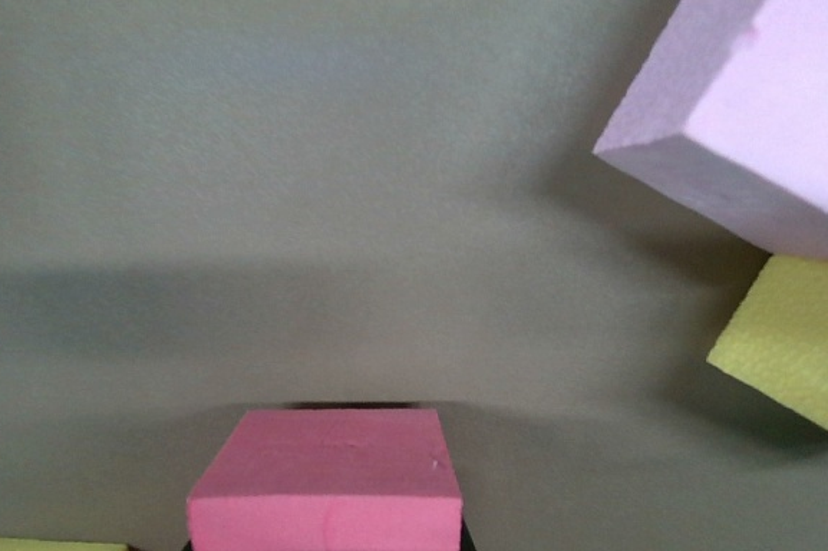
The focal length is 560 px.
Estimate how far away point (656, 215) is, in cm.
16.7
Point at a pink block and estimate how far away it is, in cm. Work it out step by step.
Position in the image: (326, 511)
Edge pixels: (191, 537), (459, 537)
Apparent size = 459 − 191 = 268 px
Actual size ≈ 5.6 cm
Depth = focal length × actual size ÷ apparent size = 560 × 5.6 ÷ 268 = 11.7 cm
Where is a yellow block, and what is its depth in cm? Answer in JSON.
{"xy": [772, 346], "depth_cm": 15.1}
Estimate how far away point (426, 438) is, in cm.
14.8
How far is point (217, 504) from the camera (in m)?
0.114
